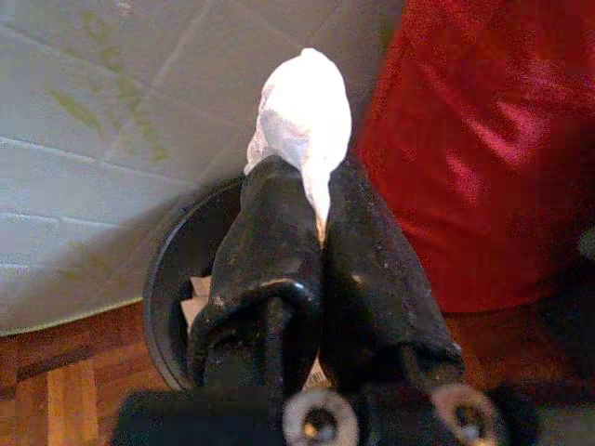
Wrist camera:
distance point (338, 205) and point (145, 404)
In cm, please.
4.1 cm

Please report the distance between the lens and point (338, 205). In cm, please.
6.3 cm

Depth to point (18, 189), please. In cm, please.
35.9 cm

